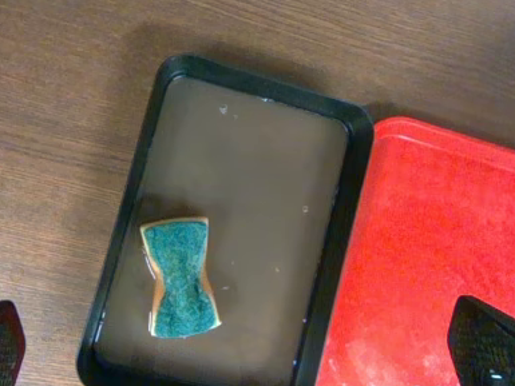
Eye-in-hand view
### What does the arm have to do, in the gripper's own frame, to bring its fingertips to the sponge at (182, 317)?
4.4 cm to the left, then 18.5 cm down, then 18.7 cm forward

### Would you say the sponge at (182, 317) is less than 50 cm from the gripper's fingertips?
Yes

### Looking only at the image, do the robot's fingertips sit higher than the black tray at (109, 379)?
Yes

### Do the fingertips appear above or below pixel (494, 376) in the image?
Above

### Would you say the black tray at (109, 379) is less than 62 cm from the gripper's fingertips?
Yes

